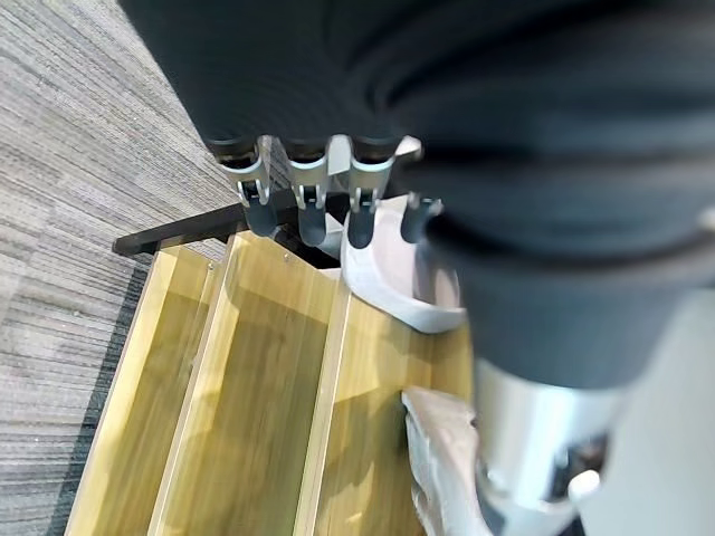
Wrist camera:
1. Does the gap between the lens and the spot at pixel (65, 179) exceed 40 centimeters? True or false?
true
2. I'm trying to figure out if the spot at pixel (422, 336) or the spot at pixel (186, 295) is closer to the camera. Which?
the spot at pixel (422, 336)
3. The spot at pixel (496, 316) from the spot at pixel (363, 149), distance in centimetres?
approx. 7.7 centimeters
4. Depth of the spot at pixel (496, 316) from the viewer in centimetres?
approx. 6.6 centimeters
